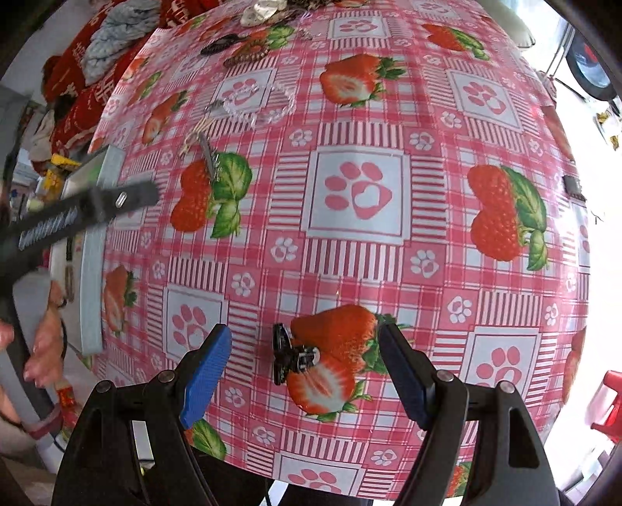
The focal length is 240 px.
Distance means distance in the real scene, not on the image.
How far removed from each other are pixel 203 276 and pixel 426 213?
0.177m

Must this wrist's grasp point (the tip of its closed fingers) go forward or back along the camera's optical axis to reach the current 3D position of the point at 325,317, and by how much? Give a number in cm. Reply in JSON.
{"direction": "forward", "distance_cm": 2.7}

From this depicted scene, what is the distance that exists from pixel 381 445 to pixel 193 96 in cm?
40.8

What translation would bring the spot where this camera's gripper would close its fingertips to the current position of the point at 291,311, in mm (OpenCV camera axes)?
(-10, -5, 34)

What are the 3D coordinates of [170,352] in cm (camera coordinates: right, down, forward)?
(-12.7, 8.2, 19.0)

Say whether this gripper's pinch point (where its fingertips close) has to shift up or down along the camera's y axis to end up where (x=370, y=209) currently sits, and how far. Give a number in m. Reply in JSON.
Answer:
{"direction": "up", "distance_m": 0.075}

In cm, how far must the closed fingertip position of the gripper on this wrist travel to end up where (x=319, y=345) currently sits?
3.2

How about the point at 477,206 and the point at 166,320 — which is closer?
the point at 477,206

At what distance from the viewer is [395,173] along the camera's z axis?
153mm

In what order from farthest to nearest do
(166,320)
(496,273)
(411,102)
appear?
(166,320), (411,102), (496,273)

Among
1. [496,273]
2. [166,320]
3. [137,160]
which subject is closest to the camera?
[496,273]

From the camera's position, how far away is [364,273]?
15.2 cm

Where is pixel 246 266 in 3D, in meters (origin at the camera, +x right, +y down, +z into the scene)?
(-0.044, 0.001, 0.175)

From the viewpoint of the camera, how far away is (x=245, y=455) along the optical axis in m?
0.159

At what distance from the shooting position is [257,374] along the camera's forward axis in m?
0.165

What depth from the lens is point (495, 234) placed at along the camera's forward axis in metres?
0.130

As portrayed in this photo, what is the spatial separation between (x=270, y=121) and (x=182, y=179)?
10.2 centimetres

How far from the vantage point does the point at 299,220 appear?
167 millimetres

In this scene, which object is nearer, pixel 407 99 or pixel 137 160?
pixel 407 99

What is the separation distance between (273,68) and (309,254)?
21.3 cm

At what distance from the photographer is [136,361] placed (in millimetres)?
203

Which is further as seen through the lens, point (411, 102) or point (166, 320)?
point (166, 320)

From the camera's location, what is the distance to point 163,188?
210 millimetres

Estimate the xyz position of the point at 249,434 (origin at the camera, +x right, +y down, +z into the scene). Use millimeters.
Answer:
(-47, 142, 161)

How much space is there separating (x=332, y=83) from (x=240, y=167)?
11.7 cm

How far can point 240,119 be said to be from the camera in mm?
194

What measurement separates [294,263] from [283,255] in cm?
1.0
